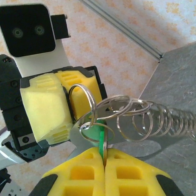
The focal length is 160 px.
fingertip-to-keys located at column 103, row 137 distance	1.3 cm
